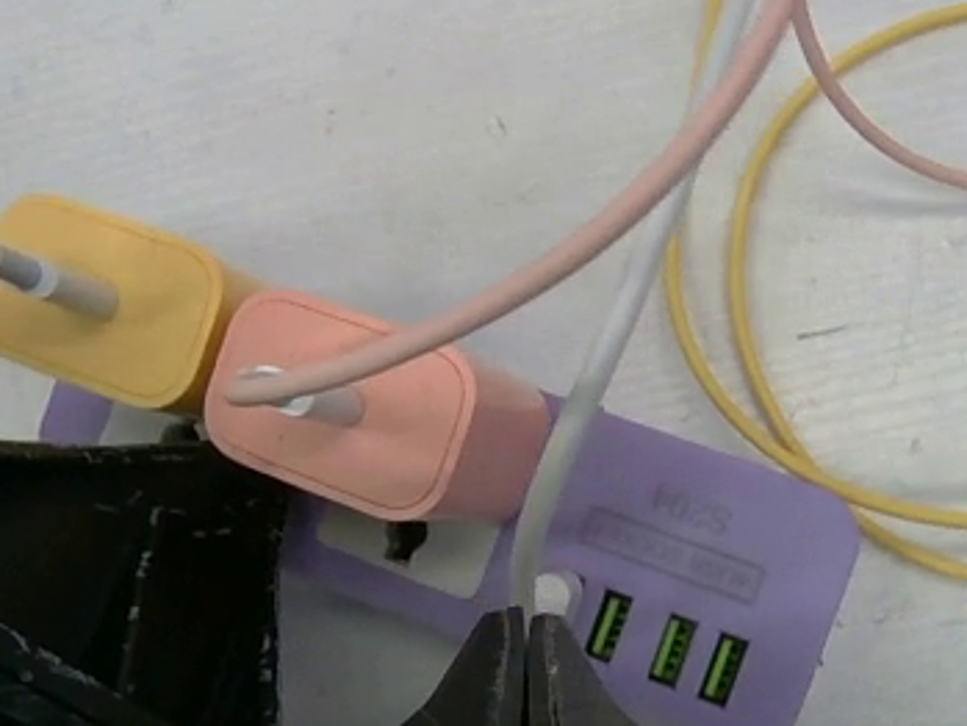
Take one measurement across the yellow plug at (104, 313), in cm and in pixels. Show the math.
True size ≈ 2.7 cm
Opposite edges: (78, 382), (139, 222)
Size in pixels = √((139 - 78)² + (382 - 222)²) = 171 px
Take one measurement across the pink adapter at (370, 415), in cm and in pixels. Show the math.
True size ≈ 5.5 cm
Opposite edges: (219, 357), (529, 476)
Size in pixels = √((529 - 219)² + (476 - 357)²) = 332 px
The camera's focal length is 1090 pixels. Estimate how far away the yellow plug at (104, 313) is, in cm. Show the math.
Distance from the camera = focal length × true size / size in pixels = 1090 × 2.7 / 171 = 17.2 cm
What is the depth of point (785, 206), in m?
0.224
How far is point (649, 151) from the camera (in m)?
0.230
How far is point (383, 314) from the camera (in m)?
0.238
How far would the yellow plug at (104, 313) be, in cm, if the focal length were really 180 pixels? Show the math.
Distance from the camera = focal length × true size / size in pixels = 180 × 2.7 / 171 = 2.8 cm
